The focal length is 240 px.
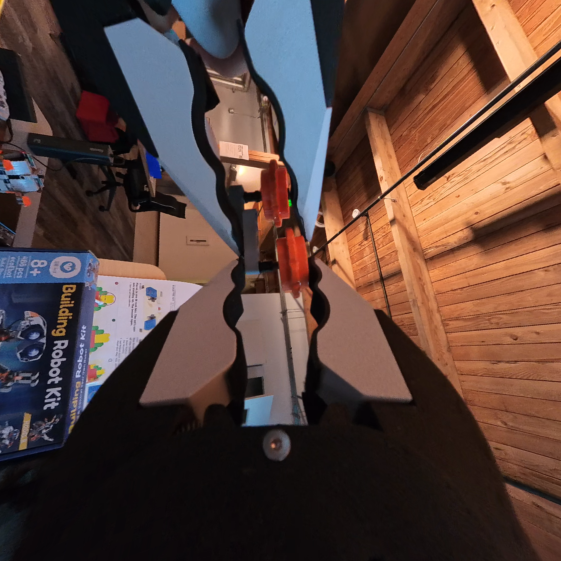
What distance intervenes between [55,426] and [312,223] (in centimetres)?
48.9

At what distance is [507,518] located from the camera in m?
0.043

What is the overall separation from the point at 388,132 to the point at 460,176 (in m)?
1.238

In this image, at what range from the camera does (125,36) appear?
0.267 ft

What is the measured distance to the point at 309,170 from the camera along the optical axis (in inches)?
4.26

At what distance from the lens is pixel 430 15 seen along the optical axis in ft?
7.130

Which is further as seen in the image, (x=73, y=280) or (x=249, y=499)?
(x=73, y=280)

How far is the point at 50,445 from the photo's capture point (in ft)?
1.140

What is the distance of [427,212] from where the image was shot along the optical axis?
249.7 centimetres

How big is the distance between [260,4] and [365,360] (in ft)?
0.398

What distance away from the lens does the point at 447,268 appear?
230.7 cm

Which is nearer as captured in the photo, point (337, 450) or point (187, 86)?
point (337, 450)

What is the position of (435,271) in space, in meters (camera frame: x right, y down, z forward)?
(1.599, -0.092, 2.424)

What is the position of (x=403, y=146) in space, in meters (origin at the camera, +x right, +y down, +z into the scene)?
(1.459, -1.587, 2.775)

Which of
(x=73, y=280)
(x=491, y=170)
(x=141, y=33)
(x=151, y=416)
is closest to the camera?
(x=151, y=416)

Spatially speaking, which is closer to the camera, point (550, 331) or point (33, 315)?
point (33, 315)

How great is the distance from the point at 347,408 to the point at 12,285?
0.564 m

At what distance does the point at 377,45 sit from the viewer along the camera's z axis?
2.392 meters

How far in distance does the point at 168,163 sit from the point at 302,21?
0.072m

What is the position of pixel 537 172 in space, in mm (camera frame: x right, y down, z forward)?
(1852, -777, 1692)

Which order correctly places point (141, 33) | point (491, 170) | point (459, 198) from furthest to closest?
point (459, 198)
point (491, 170)
point (141, 33)

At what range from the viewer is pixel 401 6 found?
2.134 m

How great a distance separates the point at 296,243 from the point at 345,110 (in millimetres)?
3688
